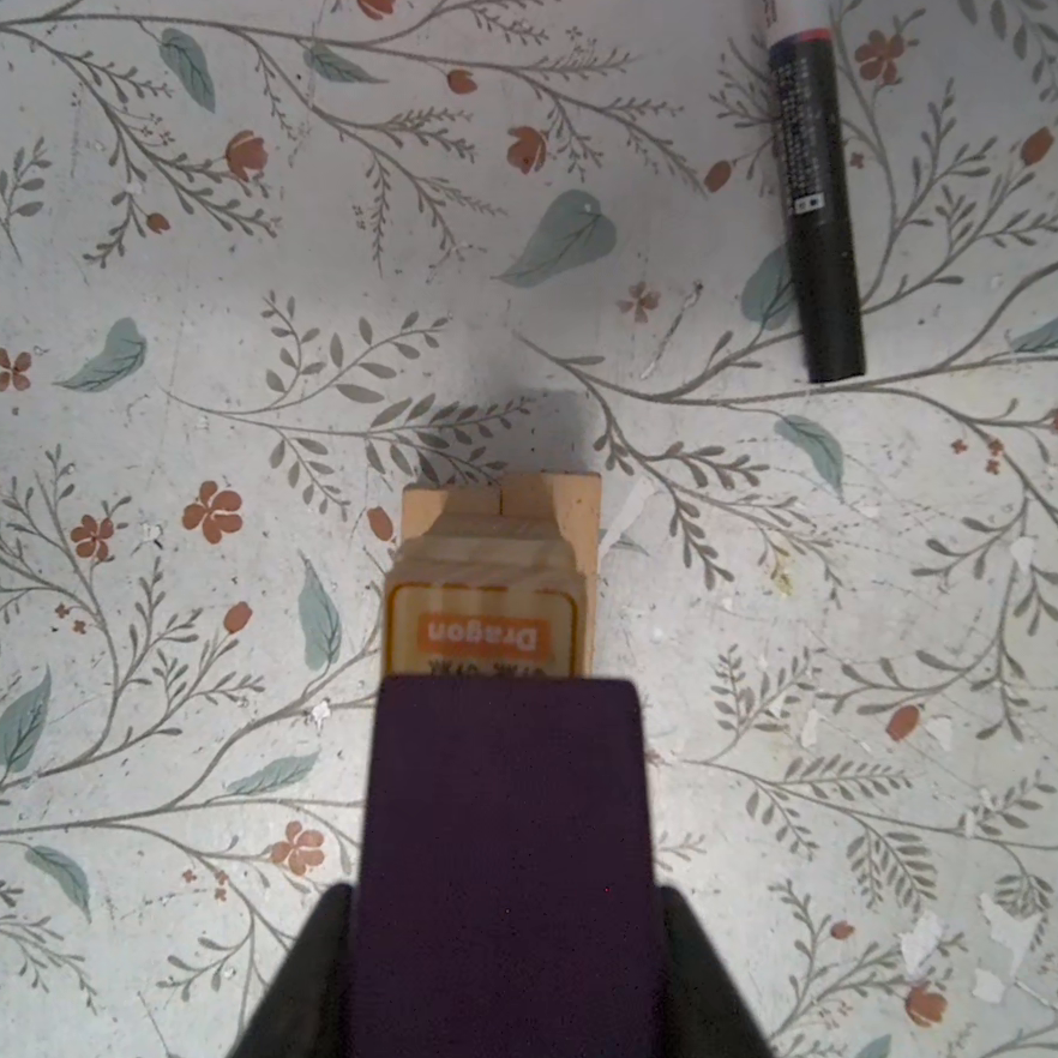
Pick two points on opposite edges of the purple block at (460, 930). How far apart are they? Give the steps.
Actual span: about 3.0 cm
Edges: (350, 930), (661, 930)
Apparent span = 661 - 350 = 311 px
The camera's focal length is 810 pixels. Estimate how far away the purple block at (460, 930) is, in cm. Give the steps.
Distance = focal length * actual span / apparent span = 810 * 3.0 / 311 = 7.8 cm
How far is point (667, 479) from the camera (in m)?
0.226
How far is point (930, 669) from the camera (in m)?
0.228
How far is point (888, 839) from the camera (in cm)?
23.2
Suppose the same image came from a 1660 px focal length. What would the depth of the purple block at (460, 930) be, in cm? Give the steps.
Distance = focal length * actual span / apparent span = 1660 * 3.0 / 311 = 16.0 cm
